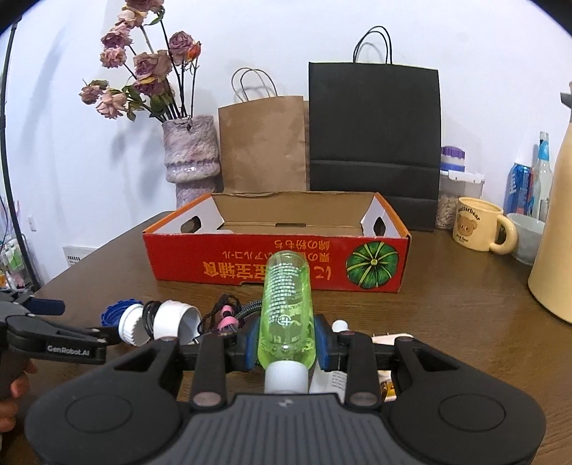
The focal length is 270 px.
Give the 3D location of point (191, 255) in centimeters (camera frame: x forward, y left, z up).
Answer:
(31.7, 12.0, 0.4)

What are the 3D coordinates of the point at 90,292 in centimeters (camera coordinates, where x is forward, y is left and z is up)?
(32.2, 29.9, -5.2)

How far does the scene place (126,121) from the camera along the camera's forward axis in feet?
2.116

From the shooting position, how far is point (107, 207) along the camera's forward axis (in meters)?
0.807

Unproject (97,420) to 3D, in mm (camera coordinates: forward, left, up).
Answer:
(39, 42, -36)

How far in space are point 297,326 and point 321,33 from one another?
25.34 inches

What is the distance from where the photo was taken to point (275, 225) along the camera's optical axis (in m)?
0.528

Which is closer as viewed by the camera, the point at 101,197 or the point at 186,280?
the point at 186,280

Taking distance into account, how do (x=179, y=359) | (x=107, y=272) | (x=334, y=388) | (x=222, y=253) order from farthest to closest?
(x=107, y=272)
(x=222, y=253)
(x=334, y=388)
(x=179, y=359)

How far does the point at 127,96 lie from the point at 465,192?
76.2 centimetres

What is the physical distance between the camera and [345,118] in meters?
0.440

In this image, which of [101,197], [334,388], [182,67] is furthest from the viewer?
[101,197]

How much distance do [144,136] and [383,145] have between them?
2.182ft

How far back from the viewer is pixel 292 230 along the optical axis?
0.501 meters

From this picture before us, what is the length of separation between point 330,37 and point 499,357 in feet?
2.195

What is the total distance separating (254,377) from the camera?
200mm

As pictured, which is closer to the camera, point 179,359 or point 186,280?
point 179,359

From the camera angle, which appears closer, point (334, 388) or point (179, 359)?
point (179, 359)

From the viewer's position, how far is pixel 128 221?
0.808 m

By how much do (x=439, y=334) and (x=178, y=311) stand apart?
0.816 ft

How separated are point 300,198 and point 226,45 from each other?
1.504 feet

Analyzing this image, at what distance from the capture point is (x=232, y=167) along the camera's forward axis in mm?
588

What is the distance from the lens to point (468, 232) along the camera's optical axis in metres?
0.397
